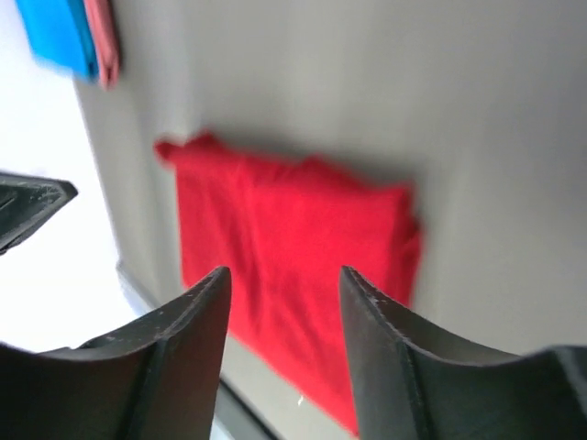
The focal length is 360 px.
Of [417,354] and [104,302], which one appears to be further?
[104,302]

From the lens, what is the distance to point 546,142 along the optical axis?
0.496 ft

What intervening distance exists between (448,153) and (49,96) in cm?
69.9

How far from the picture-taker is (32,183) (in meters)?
0.263

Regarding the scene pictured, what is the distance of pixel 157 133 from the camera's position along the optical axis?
0.430 metres

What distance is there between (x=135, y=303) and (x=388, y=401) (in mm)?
870

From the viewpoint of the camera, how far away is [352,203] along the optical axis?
0.214 metres

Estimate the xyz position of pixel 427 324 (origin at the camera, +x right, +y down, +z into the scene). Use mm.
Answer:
(33, 25, 88)

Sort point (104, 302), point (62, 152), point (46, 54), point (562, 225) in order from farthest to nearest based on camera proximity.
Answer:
point (104, 302)
point (62, 152)
point (46, 54)
point (562, 225)

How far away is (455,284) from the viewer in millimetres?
208

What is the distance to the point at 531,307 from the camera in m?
0.180

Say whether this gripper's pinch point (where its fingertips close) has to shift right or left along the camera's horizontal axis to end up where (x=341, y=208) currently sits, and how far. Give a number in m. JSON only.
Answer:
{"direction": "right", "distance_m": 0.033}

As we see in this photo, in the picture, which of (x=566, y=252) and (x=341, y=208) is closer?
(x=566, y=252)

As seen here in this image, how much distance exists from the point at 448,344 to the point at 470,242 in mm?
136

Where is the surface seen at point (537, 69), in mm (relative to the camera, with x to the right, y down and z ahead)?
(99, -63, 144)

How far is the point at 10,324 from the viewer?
29.29 inches

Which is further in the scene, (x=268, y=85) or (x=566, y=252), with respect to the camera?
(x=268, y=85)

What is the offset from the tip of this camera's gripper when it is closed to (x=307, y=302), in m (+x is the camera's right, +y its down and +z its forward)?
(0.015, 0.042, 0.129)

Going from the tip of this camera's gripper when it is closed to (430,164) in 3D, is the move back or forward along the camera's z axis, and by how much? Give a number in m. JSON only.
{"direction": "forward", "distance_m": 0.044}

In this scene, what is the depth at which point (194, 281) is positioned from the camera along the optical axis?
1.283 feet

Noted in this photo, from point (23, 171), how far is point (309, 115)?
25.36 inches

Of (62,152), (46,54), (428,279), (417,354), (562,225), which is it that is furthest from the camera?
(62,152)

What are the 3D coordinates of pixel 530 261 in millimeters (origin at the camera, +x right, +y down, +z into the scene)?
(115, 19, 172)

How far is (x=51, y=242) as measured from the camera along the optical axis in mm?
729

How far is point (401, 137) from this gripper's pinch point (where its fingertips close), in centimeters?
10.6

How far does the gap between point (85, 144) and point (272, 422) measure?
601 mm
